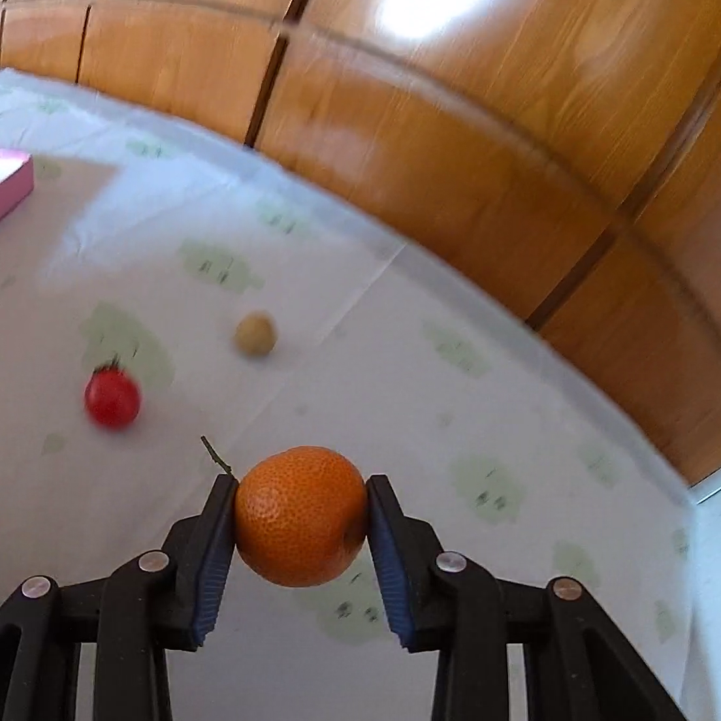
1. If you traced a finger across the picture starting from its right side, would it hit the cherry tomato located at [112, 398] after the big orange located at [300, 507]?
yes
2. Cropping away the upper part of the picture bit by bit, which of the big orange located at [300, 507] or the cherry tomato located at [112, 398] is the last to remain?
the big orange
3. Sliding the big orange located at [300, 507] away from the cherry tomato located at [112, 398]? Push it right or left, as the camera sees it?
right
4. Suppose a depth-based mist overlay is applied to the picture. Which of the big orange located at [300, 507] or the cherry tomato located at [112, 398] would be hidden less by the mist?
the big orange
